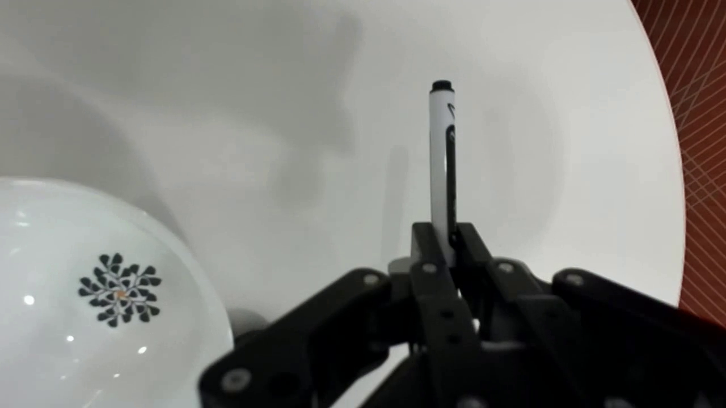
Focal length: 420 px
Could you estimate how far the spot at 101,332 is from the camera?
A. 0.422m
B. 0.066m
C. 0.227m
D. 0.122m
C
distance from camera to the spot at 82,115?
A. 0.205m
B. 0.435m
A
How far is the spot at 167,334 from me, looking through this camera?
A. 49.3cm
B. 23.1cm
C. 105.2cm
B
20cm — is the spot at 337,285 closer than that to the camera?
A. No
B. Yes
B
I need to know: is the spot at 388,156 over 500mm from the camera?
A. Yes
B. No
B
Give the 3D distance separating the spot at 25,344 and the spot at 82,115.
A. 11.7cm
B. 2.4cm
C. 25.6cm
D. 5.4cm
A
